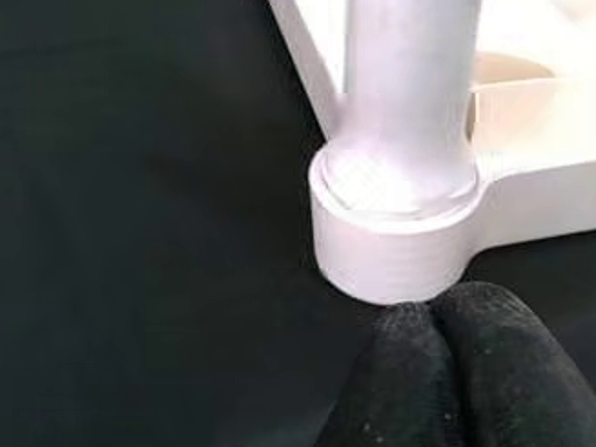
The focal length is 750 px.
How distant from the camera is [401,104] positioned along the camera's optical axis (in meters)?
0.198

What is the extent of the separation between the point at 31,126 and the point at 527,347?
28.2cm

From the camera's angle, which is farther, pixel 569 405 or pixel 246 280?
pixel 246 280

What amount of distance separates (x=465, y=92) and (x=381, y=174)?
33 millimetres

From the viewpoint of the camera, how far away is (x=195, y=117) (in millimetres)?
321

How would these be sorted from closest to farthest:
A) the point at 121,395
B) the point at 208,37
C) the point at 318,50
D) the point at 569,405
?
the point at 569,405 → the point at 121,395 → the point at 318,50 → the point at 208,37

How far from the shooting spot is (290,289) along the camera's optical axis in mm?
248

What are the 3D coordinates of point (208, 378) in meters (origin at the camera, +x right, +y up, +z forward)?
(-0.026, -0.046, 0.224)

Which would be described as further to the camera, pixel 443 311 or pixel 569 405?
pixel 443 311

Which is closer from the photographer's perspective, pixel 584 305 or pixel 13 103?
pixel 584 305

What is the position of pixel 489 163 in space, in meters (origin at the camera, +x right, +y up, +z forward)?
(0.061, 0.019, 0.231)

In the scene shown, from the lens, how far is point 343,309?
24.0cm

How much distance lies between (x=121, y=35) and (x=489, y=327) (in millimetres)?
332

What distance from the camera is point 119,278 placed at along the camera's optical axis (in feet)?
0.833

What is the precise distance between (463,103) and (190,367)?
11.2cm

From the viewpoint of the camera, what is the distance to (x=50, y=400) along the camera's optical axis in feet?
0.718

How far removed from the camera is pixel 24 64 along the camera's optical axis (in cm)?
35.4

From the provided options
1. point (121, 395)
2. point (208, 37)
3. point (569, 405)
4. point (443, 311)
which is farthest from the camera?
point (208, 37)

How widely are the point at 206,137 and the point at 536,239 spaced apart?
13.9cm

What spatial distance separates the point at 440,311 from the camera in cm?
8.9

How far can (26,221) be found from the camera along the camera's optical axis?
0.902 feet

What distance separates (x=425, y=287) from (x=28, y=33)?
25.1 cm

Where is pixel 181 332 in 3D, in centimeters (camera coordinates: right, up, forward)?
(-3.6, -3.4, 23.7)
